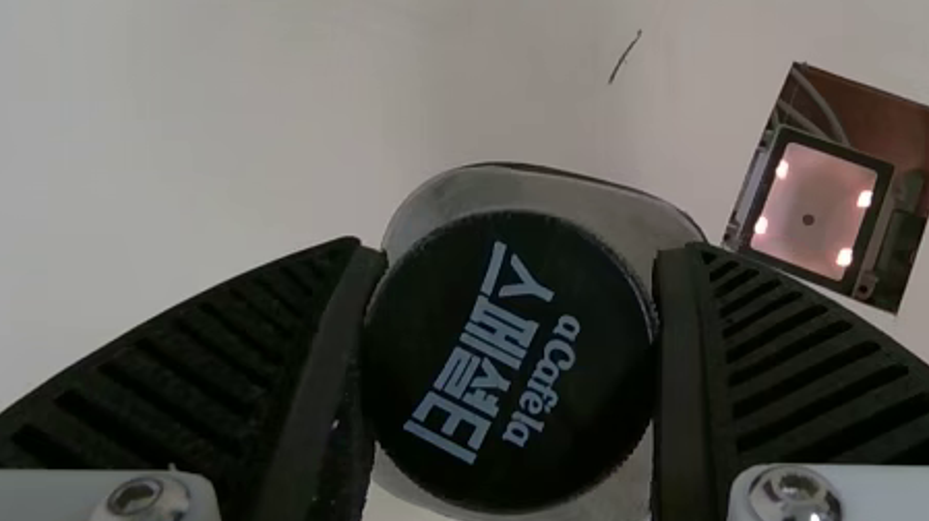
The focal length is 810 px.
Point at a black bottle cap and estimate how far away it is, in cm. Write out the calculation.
Position in the image: (510, 329)
Opposite edges: (507, 211), (507, 511)
Apparent size = 511 − 211 = 300 px
True size ≈ 3.8 cm
Distance = focal length × true size ÷ apparent size = 810 × 3.8 ÷ 300 = 10.3 cm
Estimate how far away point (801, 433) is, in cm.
8.4
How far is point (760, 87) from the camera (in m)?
0.282
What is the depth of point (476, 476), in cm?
10.2
